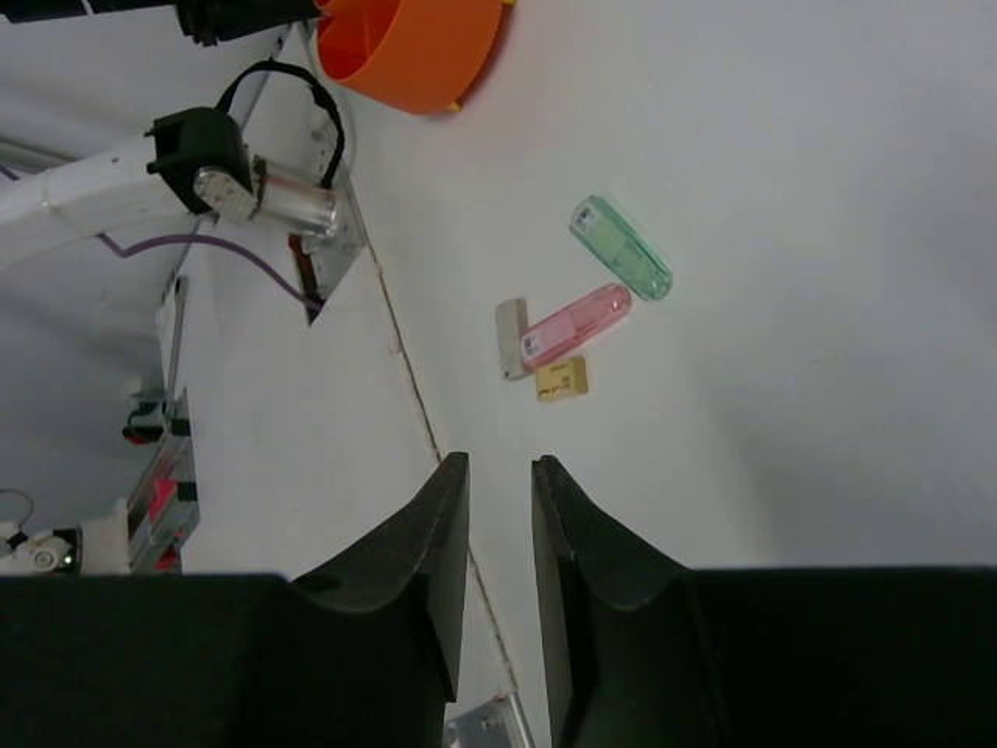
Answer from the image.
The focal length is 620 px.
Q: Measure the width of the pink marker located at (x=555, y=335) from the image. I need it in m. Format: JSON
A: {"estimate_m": 0.026}
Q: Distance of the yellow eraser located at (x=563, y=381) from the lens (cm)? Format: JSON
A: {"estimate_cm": 38.6}
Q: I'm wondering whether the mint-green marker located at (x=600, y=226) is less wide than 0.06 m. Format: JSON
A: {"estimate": true}
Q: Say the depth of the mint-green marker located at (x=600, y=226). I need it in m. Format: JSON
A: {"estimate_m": 0.373}
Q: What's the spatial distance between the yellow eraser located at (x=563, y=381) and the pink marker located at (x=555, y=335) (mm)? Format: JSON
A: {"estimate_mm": 30}
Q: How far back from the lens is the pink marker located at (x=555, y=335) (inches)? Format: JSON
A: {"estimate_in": 15.4}
